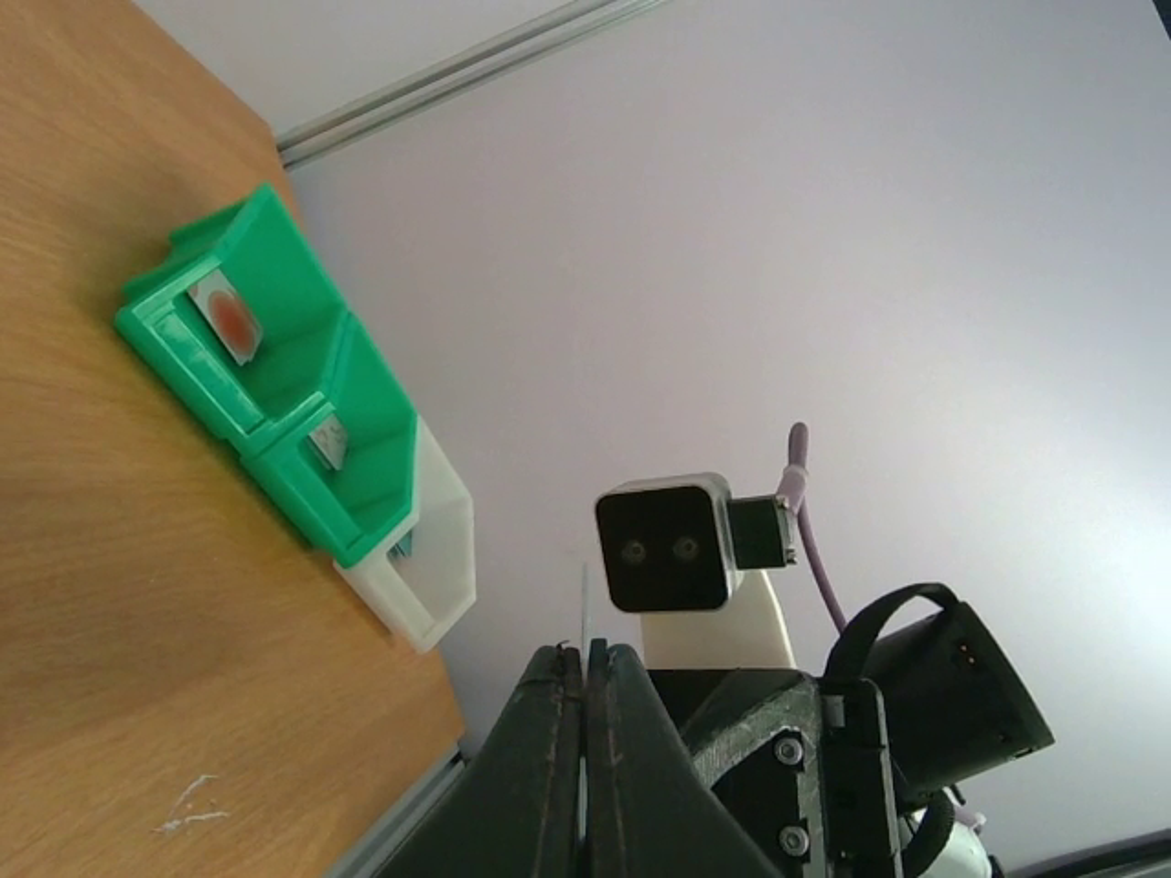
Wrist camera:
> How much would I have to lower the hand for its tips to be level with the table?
26.4 cm
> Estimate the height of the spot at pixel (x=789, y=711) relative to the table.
29.0 cm
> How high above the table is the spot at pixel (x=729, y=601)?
28.6 cm
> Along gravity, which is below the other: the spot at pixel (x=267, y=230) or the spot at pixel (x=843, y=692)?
the spot at pixel (x=267, y=230)
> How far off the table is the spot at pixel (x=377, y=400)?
5.6 cm
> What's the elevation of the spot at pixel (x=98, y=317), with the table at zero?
0.0 cm
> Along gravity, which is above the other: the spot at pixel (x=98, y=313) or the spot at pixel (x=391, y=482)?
the spot at pixel (x=391, y=482)
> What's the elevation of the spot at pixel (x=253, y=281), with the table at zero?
2.6 cm
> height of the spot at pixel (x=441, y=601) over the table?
4.8 cm
